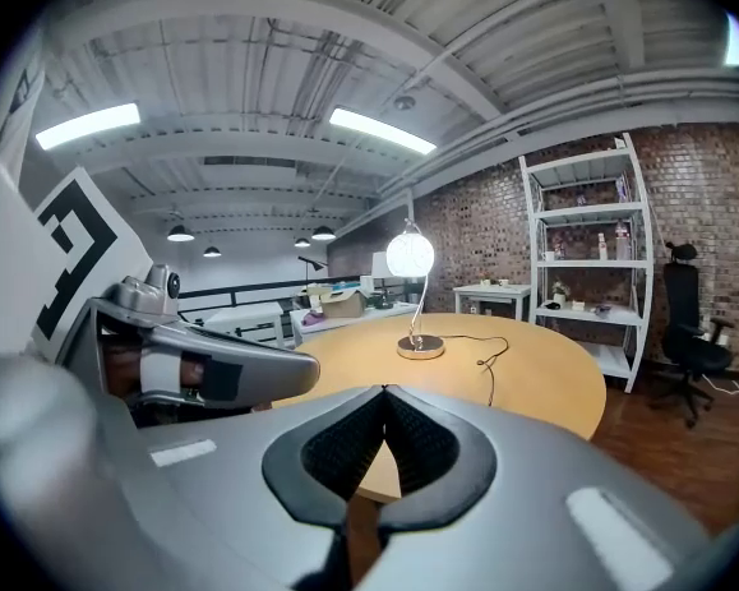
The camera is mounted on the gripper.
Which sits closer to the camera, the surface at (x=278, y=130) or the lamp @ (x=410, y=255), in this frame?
lamp @ (x=410, y=255)
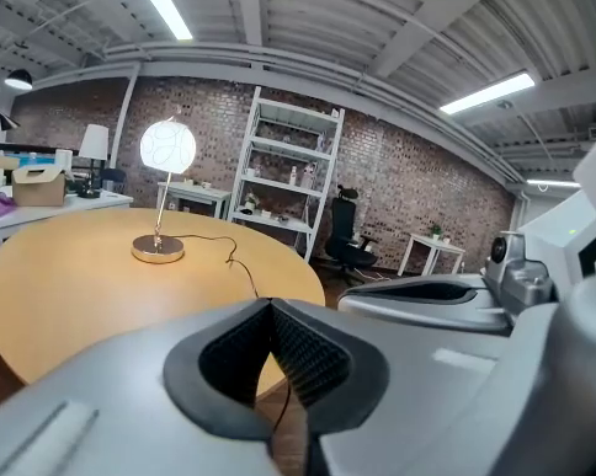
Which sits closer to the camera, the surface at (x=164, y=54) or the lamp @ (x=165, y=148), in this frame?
lamp @ (x=165, y=148)
